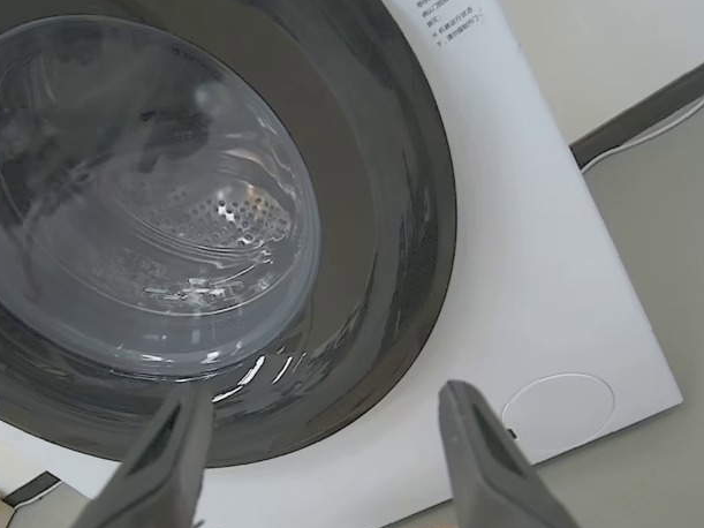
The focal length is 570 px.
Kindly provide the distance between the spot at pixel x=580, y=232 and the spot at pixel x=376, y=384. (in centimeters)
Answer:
21.6 centimeters
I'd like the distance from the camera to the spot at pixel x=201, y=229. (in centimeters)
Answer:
51.7 centimeters
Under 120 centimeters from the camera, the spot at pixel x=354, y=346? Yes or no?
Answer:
Yes
